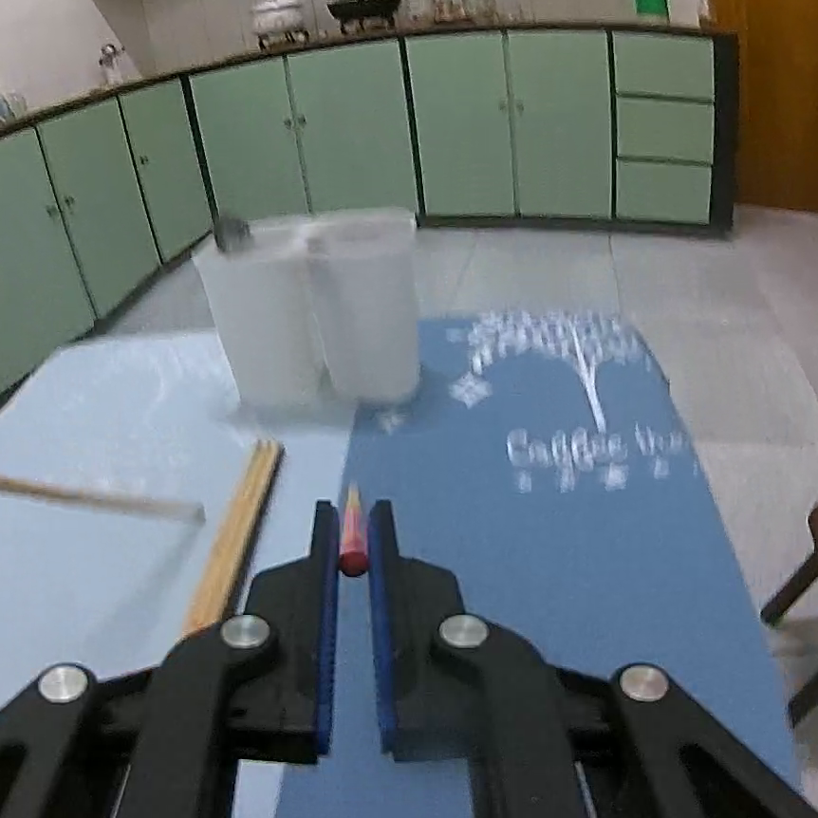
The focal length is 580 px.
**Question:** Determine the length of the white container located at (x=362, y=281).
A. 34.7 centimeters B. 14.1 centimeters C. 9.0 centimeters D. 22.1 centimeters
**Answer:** B.

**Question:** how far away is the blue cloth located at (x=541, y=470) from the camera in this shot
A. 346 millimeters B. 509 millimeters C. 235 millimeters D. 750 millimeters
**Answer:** A.

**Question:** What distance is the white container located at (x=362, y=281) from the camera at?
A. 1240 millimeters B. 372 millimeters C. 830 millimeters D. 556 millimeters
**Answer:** B.

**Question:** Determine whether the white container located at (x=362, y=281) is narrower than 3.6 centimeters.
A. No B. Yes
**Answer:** A.

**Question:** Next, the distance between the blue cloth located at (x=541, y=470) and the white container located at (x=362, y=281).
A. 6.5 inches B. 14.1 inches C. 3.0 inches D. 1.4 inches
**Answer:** A.

